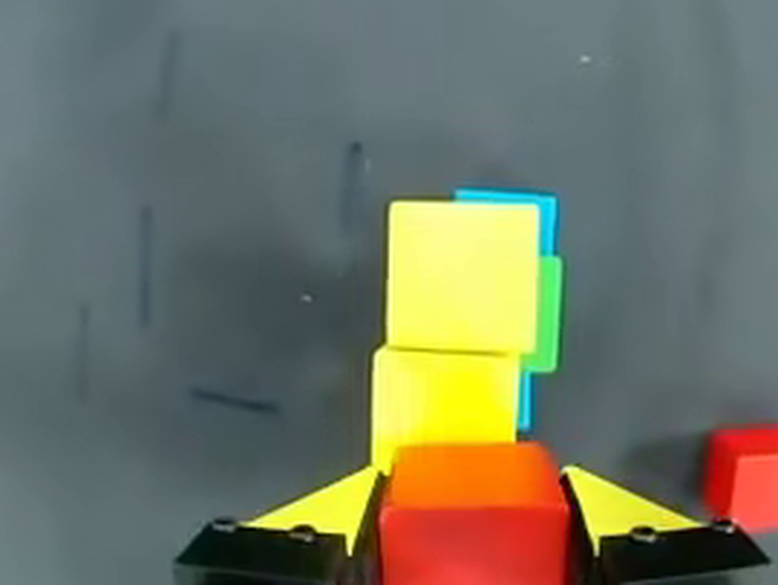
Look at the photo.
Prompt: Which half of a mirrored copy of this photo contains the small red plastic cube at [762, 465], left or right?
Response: Left

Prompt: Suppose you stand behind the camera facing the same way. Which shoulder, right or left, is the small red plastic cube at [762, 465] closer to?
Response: Right

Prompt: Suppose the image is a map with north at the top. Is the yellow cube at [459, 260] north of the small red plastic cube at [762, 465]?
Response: Yes

